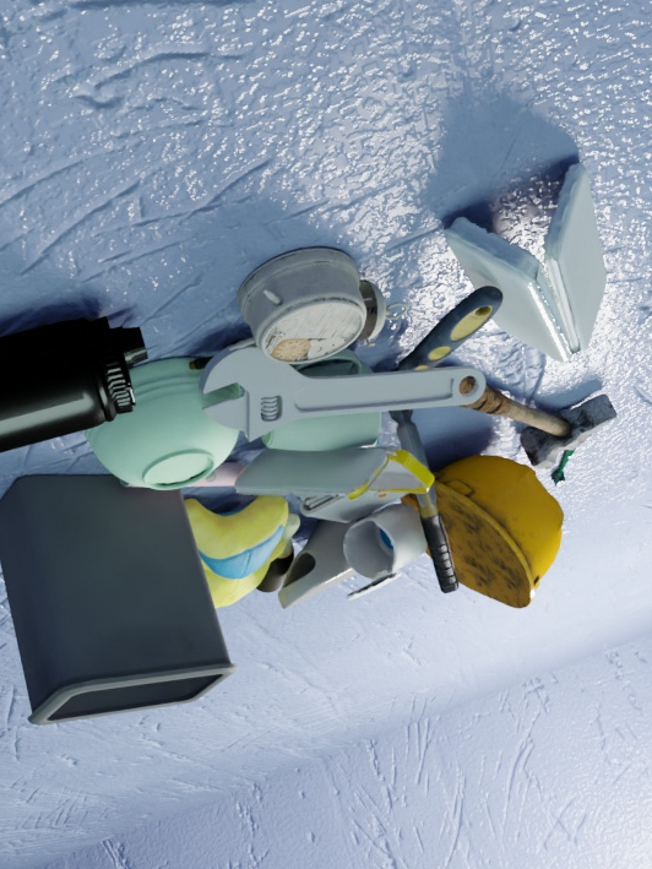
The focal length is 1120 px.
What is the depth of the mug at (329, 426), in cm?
105.4
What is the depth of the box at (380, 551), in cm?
136.5
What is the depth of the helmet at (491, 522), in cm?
140.2
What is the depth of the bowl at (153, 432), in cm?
102.4
